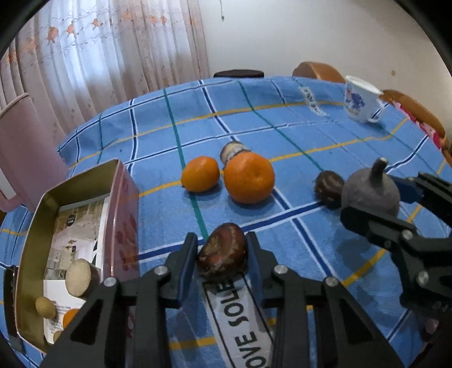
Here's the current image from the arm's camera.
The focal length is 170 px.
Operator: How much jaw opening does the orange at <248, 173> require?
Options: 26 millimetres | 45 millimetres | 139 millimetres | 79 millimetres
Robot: 45 millimetres
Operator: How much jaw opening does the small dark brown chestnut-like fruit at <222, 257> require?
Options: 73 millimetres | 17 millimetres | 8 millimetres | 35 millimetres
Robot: 35 millimetres
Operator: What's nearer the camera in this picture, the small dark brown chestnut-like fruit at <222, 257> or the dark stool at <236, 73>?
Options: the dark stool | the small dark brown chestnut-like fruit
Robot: the small dark brown chestnut-like fruit
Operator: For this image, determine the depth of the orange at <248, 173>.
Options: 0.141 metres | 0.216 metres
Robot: 0.141 metres
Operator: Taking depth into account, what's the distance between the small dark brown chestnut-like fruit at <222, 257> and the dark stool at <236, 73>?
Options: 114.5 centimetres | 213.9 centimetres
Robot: 213.9 centimetres
